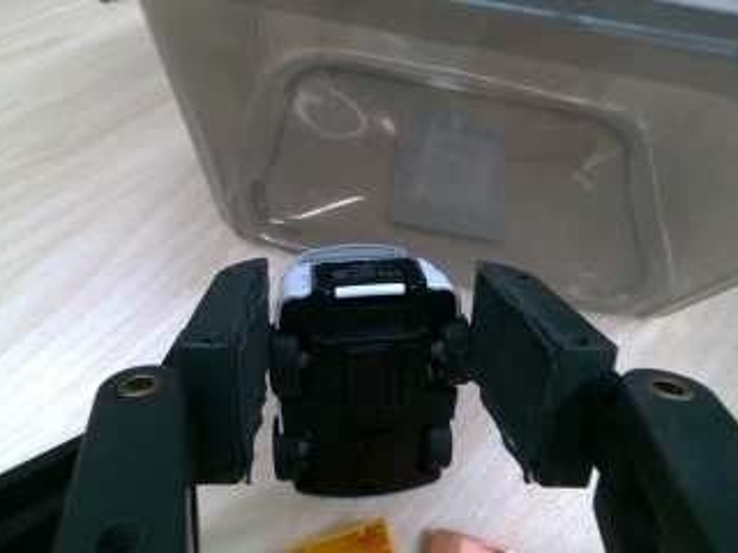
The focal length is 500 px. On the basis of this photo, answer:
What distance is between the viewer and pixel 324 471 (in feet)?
0.364

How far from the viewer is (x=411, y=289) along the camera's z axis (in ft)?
0.325

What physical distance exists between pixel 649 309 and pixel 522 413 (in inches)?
5.59

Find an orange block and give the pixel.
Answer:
(349, 540)

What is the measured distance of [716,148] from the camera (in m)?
0.113

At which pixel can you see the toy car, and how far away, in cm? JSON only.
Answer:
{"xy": [360, 369], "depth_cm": 9.9}

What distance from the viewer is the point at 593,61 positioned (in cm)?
9.5

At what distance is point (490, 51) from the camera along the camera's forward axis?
0.097m

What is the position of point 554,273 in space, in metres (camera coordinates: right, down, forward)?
(0.066, -0.001, 0.186)

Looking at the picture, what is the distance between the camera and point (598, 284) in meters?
0.188

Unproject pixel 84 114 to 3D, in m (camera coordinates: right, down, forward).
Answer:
(-0.135, -0.077, 0.225)

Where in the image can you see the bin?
(187, 104)

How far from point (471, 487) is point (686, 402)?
0.118 m

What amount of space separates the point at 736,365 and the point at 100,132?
288 millimetres

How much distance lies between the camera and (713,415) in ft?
0.213

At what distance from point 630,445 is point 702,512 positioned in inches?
0.59

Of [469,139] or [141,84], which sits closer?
[469,139]

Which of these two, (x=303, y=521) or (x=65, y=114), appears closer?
(x=303, y=521)

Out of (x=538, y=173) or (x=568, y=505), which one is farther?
(x=568, y=505)

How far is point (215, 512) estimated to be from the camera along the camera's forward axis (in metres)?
0.155
